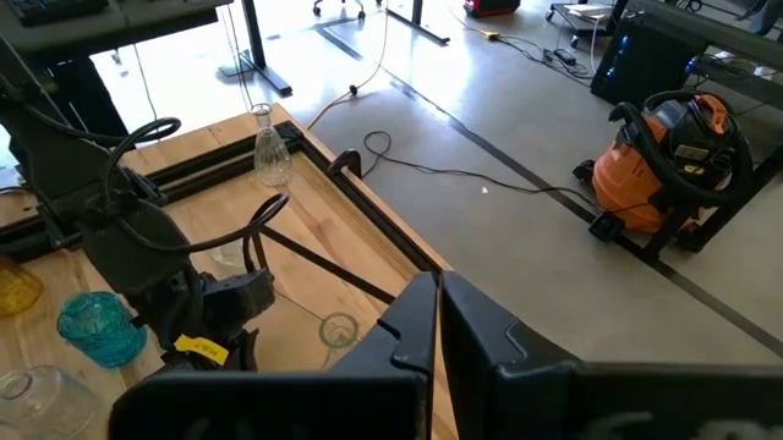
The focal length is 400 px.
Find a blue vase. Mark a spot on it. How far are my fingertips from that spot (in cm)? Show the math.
Where the fingertips would meet: pixel (438, 287), depth ≈ 10.9 cm
Blue vase: pixel (96, 328), depth ≈ 44.8 cm
Ahead = object depth − fingertip depth = 44.8 − 10.9 = 33.9 cm
Right of the fingertips ≈ -35.8 cm
Down from the fingertips ≈ 10.5 cm
Distance = √(ahead² + right² + down²) = √(33.9² + (-35.8)² + 10.5²) = 50.4 cm
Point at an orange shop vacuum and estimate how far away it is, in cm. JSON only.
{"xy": [673, 170], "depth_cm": 150.7}
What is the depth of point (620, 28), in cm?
256.6
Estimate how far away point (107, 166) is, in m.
0.330
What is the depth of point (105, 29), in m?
0.870
